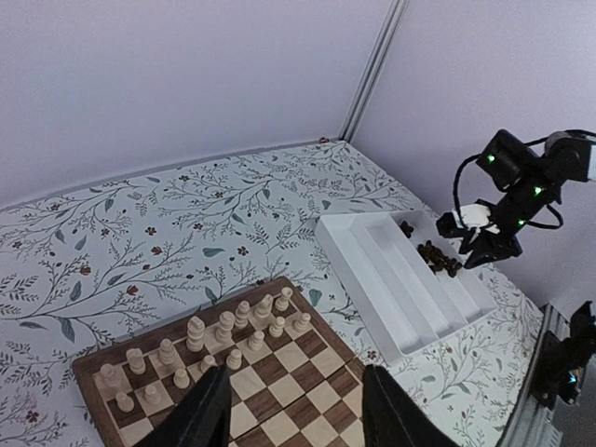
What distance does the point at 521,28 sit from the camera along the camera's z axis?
0.480 m

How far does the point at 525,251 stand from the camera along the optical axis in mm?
623

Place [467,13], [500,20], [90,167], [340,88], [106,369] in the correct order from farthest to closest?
1. [340,88]
2. [467,13]
3. [500,20]
4. [90,167]
5. [106,369]

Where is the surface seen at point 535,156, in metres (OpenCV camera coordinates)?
(0.334, -0.087, 0.351)

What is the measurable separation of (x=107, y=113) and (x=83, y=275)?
26.0cm

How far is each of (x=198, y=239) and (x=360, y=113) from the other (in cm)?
62.6

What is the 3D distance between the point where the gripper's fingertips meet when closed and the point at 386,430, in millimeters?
35

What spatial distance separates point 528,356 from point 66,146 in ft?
2.937

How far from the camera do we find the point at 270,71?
1.967 feet

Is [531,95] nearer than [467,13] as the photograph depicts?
Yes

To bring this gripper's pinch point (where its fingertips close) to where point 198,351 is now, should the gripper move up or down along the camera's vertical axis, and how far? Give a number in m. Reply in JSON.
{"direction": "down", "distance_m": 0.088}

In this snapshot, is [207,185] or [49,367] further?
[207,185]

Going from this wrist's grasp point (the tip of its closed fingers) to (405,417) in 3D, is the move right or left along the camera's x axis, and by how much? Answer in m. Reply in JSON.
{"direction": "right", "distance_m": 0.025}

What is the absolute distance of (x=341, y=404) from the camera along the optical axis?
0.303 metres

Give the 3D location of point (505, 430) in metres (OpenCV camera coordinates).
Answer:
(0.312, 0.314, 0.328)

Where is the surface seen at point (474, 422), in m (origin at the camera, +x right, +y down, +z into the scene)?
(0.252, 0.286, 0.336)

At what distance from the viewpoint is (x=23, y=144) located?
354 mm

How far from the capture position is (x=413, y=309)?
0.444 meters

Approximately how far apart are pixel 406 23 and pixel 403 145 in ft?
1.089

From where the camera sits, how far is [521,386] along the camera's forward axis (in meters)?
0.394

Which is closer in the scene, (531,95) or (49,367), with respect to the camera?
(49,367)

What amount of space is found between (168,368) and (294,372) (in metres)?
0.135

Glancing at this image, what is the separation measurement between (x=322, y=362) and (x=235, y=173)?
1.301ft

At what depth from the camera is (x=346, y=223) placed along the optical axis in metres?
0.569

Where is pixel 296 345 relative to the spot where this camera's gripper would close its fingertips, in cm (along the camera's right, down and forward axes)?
(0.1, 9.2, 25.3)

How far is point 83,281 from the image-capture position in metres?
0.339

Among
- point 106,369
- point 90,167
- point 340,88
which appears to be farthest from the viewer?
point 340,88
